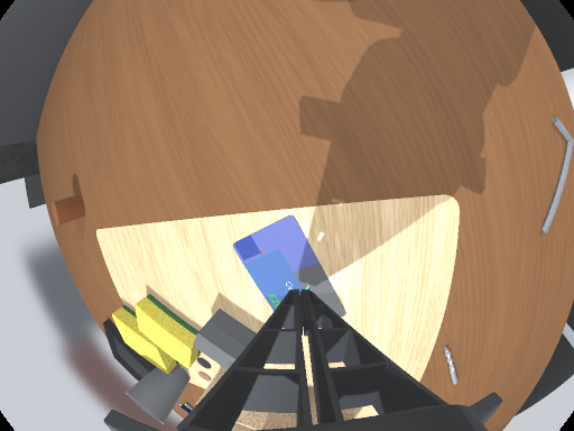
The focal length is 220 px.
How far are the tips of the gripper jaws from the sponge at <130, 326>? 26.8 centimetres
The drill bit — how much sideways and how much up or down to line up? right 14.8 centimetres; down 8.9 centimetres
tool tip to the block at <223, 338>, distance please 8.1 centimetres
